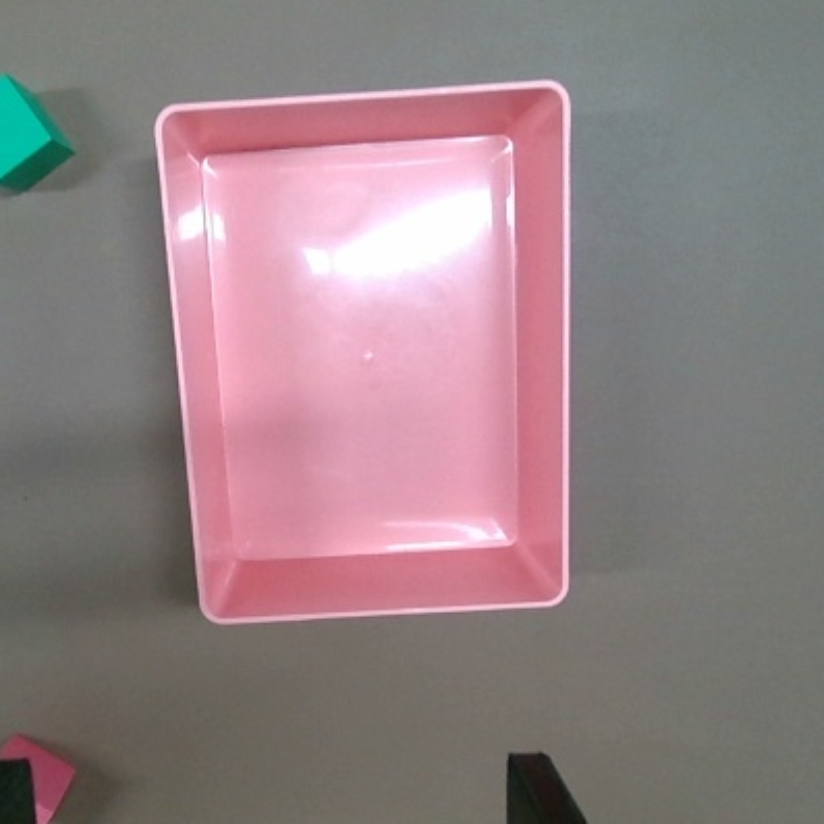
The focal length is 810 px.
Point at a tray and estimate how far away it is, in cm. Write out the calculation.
Position in the image: (185, 389)
Endpoints: (361, 94), (393, 614)
Apparent size = sqrt((393 - 361)^2 + (614 - 94)^2) = 521 px
True size ≈ 32.6 cm
Distance from the camera = focal length * true size / apparent size = 810 * 32.6 / 521 = 50.7 cm
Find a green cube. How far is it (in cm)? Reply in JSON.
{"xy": [9, 133], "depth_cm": 51.4}
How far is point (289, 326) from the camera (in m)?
0.588
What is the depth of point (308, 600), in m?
0.551
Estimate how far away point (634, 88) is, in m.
0.547
